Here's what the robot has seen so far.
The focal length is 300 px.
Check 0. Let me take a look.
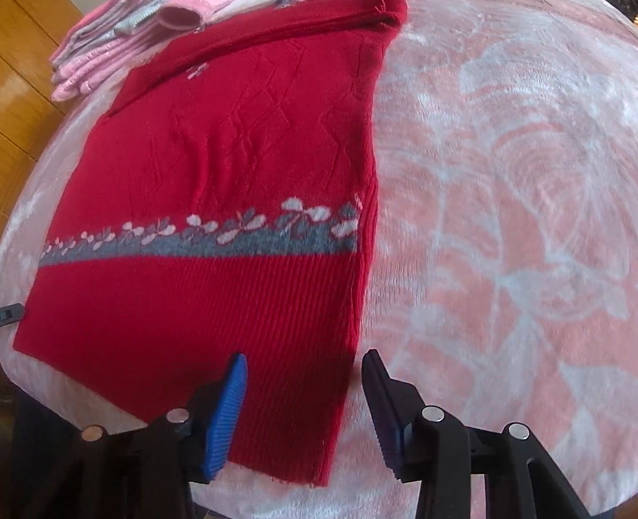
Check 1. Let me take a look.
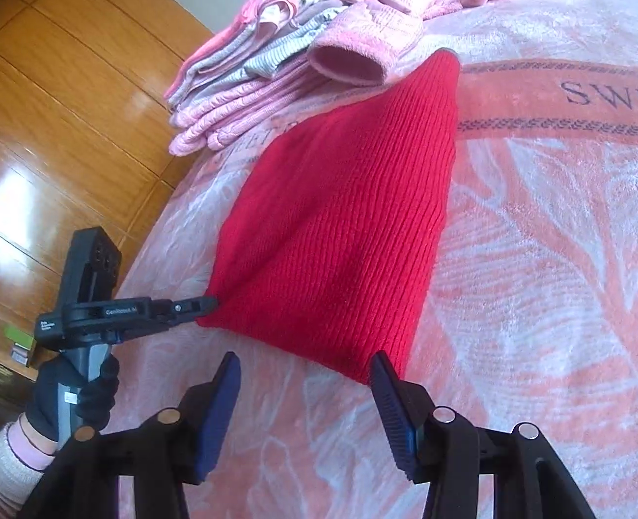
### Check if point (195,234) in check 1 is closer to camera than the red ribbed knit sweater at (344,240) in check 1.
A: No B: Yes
A

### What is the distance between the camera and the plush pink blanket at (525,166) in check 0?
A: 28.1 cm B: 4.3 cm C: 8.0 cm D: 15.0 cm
D

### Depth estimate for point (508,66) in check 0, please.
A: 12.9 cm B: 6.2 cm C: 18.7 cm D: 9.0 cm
C

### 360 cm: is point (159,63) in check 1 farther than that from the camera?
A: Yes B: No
B

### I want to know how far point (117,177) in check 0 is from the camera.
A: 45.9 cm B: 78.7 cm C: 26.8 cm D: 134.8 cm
C

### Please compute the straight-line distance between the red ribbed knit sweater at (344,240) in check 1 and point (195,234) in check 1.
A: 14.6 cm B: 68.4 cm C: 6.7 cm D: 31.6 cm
D

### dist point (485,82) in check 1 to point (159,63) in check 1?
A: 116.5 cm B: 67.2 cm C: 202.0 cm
C

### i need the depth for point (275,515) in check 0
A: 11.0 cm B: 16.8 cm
A

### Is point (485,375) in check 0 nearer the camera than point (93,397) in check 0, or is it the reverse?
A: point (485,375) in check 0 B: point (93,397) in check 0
A

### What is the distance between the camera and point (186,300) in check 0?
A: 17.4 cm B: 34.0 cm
A

